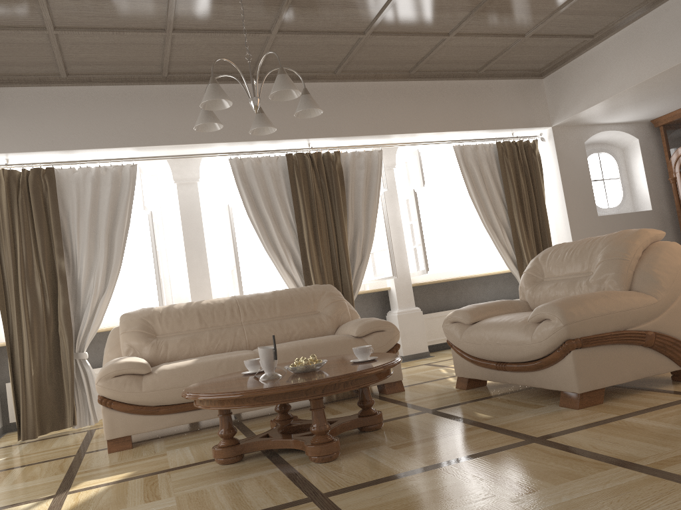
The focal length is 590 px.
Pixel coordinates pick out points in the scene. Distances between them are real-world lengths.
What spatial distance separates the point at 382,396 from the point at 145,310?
6.29 ft

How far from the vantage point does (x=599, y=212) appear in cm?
695

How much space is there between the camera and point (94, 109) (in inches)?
198

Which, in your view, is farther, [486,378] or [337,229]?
[337,229]

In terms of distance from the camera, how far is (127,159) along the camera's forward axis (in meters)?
5.16

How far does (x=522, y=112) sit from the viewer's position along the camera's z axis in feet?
21.2

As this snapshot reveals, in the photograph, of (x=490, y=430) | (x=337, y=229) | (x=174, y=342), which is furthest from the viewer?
(x=337, y=229)

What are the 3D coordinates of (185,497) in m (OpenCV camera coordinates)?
(-0.65, 1.02, 2.49)

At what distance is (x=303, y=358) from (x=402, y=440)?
630 mm

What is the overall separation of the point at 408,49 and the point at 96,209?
10.2ft

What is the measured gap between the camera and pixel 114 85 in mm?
5092

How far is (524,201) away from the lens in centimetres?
647

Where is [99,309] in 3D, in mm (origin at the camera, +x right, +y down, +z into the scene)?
(-2043, 459, 4997)

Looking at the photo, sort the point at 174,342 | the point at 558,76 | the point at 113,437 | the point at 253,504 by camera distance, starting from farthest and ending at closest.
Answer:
the point at 558,76 → the point at 174,342 → the point at 113,437 → the point at 253,504

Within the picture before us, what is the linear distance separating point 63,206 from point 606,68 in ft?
17.1

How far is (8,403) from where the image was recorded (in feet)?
17.2

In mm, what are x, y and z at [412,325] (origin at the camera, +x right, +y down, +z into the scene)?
(766, 752, 6261)

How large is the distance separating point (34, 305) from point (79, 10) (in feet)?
7.66

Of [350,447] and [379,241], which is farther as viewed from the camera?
[379,241]

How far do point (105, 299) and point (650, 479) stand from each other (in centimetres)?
435

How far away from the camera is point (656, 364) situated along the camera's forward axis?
10.4 feet

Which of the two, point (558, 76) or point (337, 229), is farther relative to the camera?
point (558, 76)

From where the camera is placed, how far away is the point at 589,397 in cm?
302
